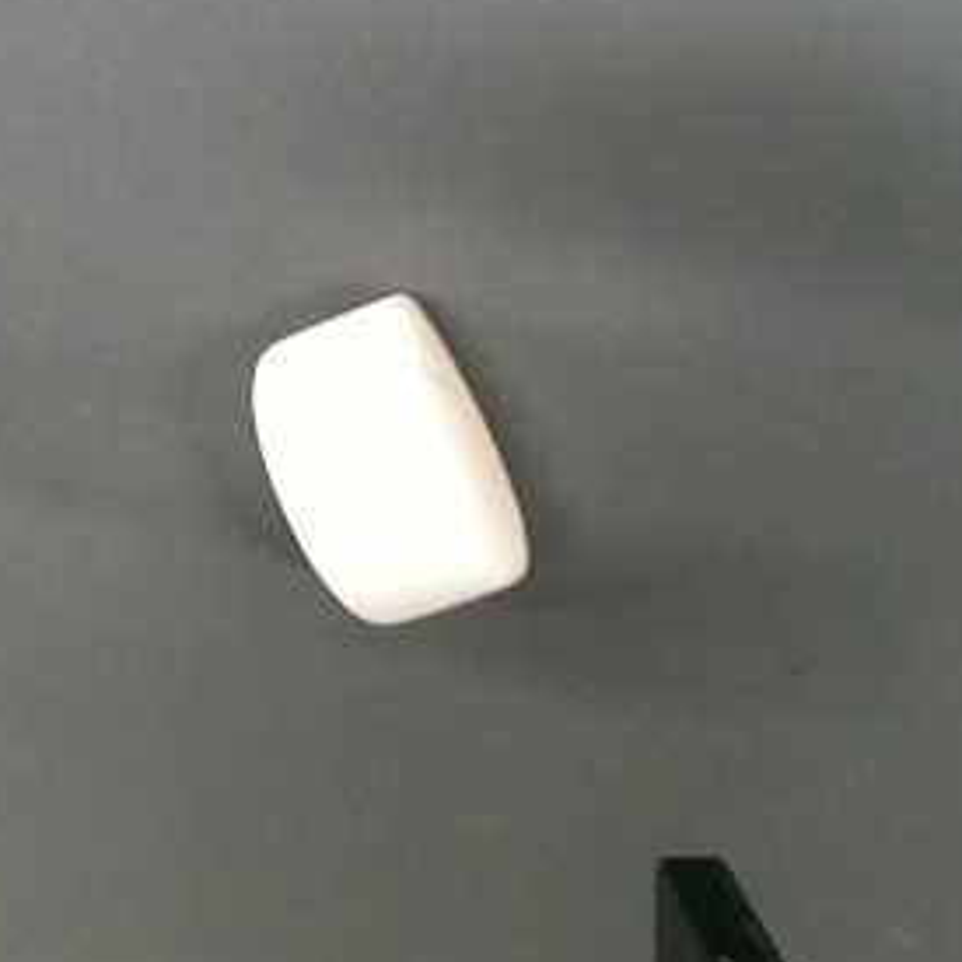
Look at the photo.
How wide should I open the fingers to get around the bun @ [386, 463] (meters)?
0.042 m

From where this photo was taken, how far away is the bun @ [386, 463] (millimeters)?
252 mm

